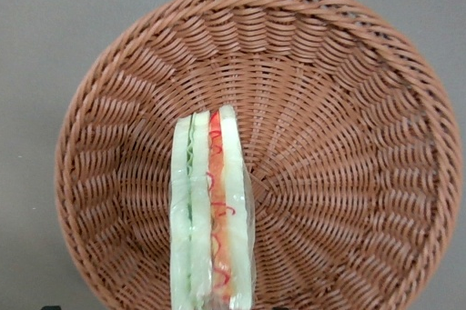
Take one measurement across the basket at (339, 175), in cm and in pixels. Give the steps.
Real size ≈ 28.8 cm
Opposite edges: (61, 222), (455, 123)
Apparent size = √((455 − 61)² + (222 − 123)²) = 406 px
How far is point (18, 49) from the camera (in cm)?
29.8
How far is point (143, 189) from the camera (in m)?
0.310
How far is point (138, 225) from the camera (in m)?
0.321
